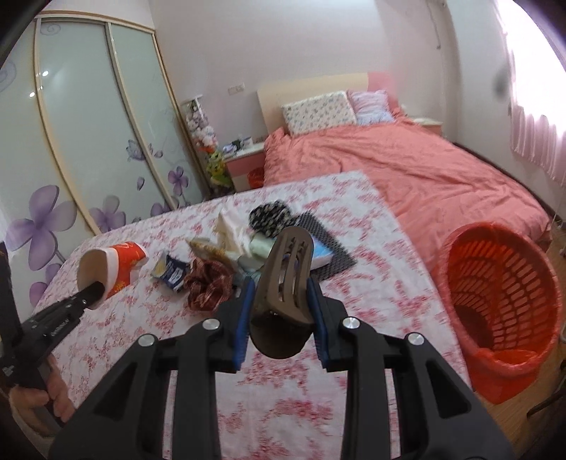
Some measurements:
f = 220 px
> Pick the nearer of the pink bed seen at (406, 170) and the spot at (404, 133).
pink bed seen at (406, 170)
> For this image, determine the depth of the point seen at (286, 272). (in millimeters) Digits only.
111
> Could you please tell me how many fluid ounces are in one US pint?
16 US fluid ounces
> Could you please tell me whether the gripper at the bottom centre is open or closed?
Partly closed, around a brown object
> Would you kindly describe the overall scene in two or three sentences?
This is a bright room where robot grippers are working above a surface covered with a floral cloth. Several small items are gathered in the middle of it, and a round red tub stands to the right. Behind it are a piece of furniture with pink bedding and pillows, and tall panels decorated with purple flowers.
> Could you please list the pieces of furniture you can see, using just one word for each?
Table, bed, wardrobe, nightstand
